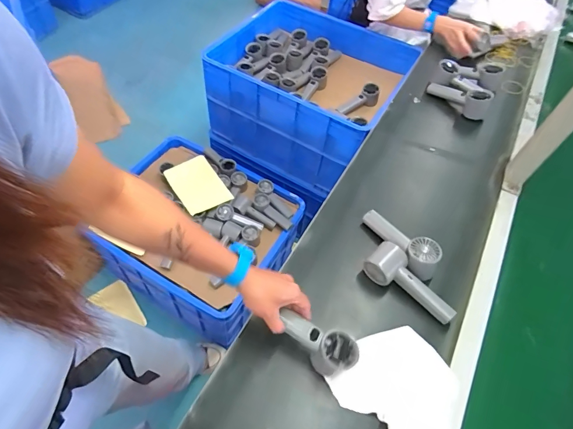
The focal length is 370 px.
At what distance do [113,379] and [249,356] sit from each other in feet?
0.667

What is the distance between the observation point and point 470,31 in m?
1.090

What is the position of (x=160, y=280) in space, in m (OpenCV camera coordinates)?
(-0.372, 0.191, 1.070)

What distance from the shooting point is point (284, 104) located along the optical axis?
1094 mm

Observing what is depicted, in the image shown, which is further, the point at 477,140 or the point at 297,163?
the point at 297,163

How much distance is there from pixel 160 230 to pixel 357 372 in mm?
370

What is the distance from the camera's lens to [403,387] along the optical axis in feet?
1.853

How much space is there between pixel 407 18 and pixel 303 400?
1180mm

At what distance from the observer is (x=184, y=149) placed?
1.388 metres

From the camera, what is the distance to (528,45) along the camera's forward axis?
122.6 centimetres

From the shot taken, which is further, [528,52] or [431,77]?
[528,52]

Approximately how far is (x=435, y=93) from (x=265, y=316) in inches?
31.97

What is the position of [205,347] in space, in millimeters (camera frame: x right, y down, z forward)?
(-277, 448, 1255)

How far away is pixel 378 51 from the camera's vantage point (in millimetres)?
1338

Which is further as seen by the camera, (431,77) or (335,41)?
(335,41)

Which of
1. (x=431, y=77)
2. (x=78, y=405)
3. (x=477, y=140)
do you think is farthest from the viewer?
(x=431, y=77)

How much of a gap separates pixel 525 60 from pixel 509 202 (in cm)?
62.1

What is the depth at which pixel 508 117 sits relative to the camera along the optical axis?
0.947 m

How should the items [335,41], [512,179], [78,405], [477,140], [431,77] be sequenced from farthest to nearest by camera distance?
[335,41] > [431,77] > [477,140] > [512,179] > [78,405]

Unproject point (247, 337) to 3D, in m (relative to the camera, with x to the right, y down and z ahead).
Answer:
(-0.067, 0.203, 0.622)

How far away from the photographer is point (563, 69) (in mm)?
1160

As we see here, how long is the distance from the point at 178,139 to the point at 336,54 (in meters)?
0.678

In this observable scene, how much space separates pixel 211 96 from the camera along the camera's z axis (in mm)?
1238
